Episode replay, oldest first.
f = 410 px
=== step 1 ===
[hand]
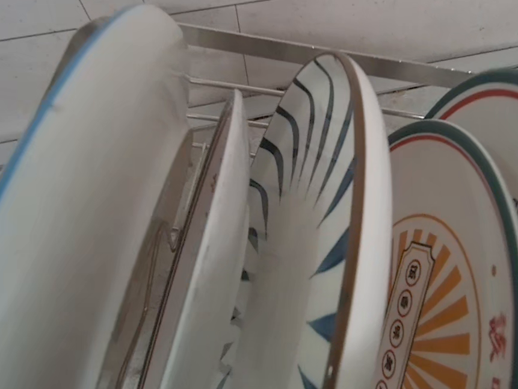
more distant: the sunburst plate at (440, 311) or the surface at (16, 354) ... the sunburst plate at (440, 311)
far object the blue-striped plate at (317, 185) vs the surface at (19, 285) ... the blue-striped plate at (317, 185)
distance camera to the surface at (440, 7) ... 32.6 cm
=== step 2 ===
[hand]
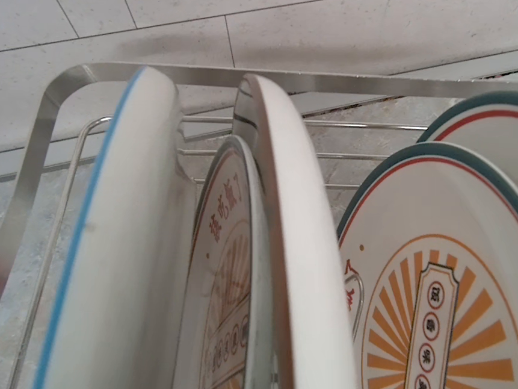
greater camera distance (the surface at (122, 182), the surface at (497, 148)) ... the surface at (497, 148)
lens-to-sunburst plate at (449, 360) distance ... 15.3 cm
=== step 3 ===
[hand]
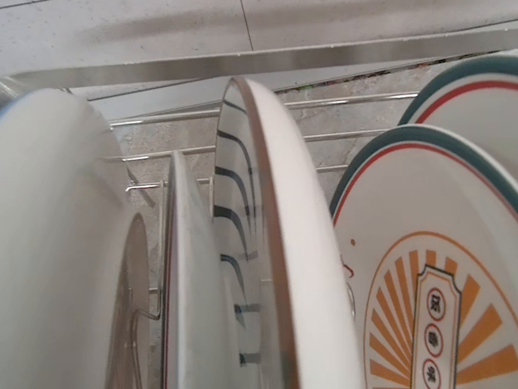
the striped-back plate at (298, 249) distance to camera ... 6.9 cm
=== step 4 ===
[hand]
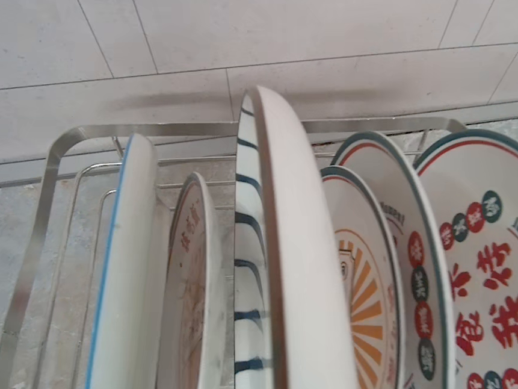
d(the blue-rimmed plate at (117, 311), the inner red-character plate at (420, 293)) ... 11.9 cm
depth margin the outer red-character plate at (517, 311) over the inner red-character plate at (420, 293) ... 3.8 cm
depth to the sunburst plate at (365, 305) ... 21.8 cm
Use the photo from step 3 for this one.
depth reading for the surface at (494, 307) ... 10.9 cm
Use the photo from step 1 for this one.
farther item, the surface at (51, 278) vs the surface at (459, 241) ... the surface at (459, 241)
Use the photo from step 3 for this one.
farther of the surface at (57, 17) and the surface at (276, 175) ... the surface at (57, 17)
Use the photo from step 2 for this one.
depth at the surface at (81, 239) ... 9.9 cm
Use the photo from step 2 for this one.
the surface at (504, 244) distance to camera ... 12.6 cm
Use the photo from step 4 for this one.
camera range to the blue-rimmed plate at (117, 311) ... 15.0 cm
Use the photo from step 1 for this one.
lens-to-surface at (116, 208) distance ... 10.5 cm
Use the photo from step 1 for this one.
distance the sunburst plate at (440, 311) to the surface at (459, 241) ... 2.6 cm
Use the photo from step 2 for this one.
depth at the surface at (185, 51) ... 31.9 cm
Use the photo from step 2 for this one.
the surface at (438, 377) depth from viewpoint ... 15.9 cm
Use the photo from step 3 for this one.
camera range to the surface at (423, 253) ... 14.2 cm
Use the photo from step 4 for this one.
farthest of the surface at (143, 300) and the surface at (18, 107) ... the surface at (18, 107)
